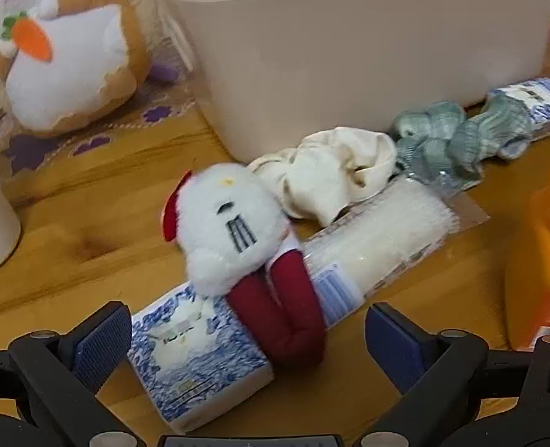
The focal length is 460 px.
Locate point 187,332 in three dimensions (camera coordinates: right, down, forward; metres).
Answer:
(-0.037, 0.047, 0.191)

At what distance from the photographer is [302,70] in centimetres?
23.0

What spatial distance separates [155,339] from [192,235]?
49 millimetres

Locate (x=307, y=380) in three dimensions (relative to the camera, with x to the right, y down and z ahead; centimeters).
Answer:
(1.4, 6.6, 18.7)

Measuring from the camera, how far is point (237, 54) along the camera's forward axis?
0.22m

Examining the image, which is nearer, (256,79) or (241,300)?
(241,300)

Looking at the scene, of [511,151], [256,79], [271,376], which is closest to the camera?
[271,376]

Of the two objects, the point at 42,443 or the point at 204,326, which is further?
the point at 204,326

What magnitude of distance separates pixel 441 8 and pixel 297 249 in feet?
0.52

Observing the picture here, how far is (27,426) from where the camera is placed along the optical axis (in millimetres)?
61

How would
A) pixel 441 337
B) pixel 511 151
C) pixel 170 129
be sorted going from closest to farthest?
pixel 441 337 → pixel 511 151 → pixel 170 129

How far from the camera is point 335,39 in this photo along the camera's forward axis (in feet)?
0.73

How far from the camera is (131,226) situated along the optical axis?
0.27m

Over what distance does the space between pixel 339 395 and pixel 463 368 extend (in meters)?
0.10

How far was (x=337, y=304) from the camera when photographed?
7.96 inches

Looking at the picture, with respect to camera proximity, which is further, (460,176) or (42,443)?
(460,176)

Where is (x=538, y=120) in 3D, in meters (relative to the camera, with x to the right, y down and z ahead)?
(0.175, -0.065, 0.264)

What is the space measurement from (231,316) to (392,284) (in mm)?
79

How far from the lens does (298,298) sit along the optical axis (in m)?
0.19

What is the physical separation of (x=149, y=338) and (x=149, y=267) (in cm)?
6.1

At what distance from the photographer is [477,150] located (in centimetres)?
21.8

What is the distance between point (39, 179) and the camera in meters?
0.32
